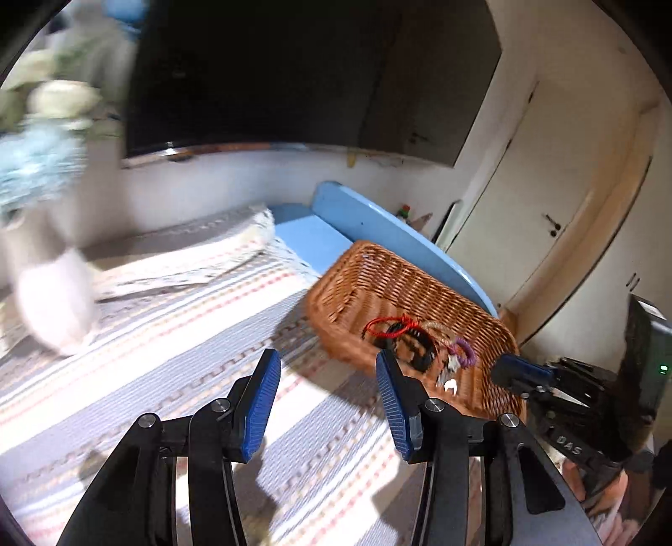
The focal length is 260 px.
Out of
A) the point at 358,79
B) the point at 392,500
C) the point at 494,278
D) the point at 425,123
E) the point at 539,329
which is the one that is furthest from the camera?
the point at 494,278

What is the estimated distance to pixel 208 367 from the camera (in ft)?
0.738

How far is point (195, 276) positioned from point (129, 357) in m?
0.127

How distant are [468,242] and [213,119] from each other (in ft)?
7.694

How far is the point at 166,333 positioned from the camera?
23.0 cm

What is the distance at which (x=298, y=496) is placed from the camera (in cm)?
16.5

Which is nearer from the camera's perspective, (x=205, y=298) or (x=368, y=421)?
(x=368, y=421)

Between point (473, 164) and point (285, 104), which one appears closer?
point (285, 104)

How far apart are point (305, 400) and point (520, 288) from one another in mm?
2186

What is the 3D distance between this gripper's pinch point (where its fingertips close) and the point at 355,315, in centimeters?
19.1

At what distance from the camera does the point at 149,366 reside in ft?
0.655

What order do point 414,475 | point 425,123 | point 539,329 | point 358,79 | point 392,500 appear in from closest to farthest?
point 392,500, point 414,475, point 358,79, point 425,123, point 539,329

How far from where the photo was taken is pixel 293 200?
0.500 meters

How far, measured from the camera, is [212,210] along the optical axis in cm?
36.5

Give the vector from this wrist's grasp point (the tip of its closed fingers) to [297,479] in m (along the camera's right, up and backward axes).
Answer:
(-0.029, -0.129, -0.046)

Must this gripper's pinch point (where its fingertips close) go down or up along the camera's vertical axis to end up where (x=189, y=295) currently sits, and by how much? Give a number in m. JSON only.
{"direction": "up", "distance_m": 0.026}

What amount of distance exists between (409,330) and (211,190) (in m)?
0.336

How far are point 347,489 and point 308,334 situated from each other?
175 millimetres

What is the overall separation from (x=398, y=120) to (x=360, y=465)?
0.512 m

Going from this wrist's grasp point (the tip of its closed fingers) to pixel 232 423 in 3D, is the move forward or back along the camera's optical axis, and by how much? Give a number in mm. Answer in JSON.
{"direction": "back", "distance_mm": 64}

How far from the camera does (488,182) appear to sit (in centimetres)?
176.1

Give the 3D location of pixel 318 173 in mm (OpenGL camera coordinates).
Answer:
(-26, 231, -493)

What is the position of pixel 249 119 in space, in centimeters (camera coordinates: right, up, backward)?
(-8.0, 16.6, -20.9)

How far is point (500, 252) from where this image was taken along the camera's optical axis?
5.975ft

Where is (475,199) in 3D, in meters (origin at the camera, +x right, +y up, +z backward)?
(1.246, 0.760, -1.899)

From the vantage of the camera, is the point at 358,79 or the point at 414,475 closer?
the point at 414,475

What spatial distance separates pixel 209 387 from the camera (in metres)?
0.211
